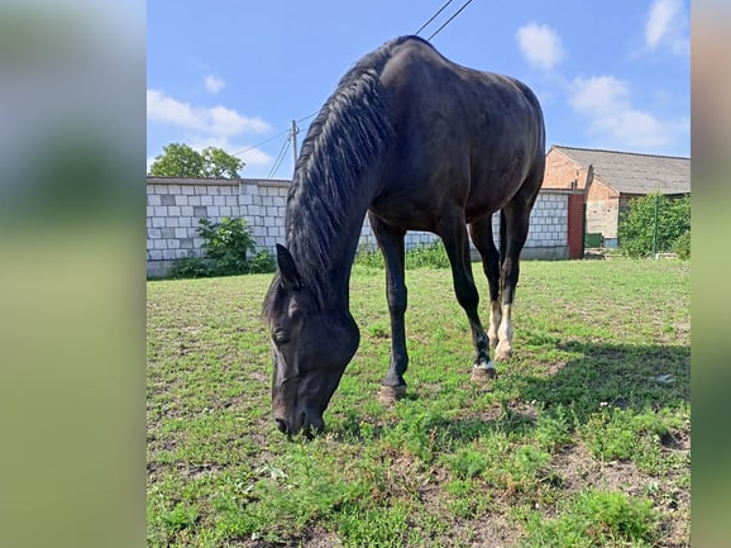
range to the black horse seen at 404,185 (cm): 253.3
